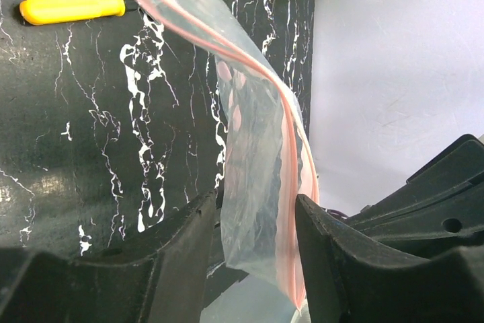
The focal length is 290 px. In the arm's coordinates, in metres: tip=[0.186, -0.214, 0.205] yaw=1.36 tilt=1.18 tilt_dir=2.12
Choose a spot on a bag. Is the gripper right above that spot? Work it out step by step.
Bag: pixel (254, 155)
Going straight down, the gripper lands at: (53, 163)
Error right in the image ≈ 0.007 m
Error up in the image ≈ 0.021 m
Image right, in the arm's axes = (cos(yaw), sin(yaw)) = (cos(1.36), sin(1.36)) = (0.209, 0.978)
Image up, in the arm's axes = (-sin(yaw), cos(yaw)) = (-0.978, 0.209)
Move = error right · image right + error up · image up = 0.007 · (0.209, 0.978) + 0.021 · (-0.978, 0.209) = (-0.019, 0.011) m
New position = tip + move = (0.186, -0.214) + (-0.019, 0.011) = (0.167, -0.203) m
Distance to move = √((-0.019)² + 0.011²) = 0.022 m
Lined up (within 0.02 m)? 0.022 ≥ 0.02, so no
